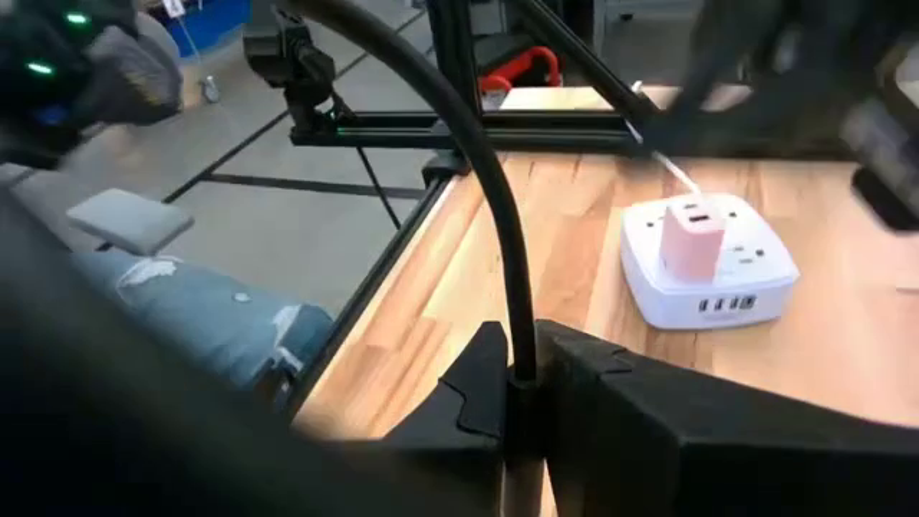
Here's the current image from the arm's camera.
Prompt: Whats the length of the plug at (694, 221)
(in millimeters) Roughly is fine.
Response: Best guess, 57mm.

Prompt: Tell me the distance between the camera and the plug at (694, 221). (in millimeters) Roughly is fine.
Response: Depth: 290mm.

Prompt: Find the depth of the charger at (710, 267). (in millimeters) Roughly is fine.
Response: Estimated at 302mm.

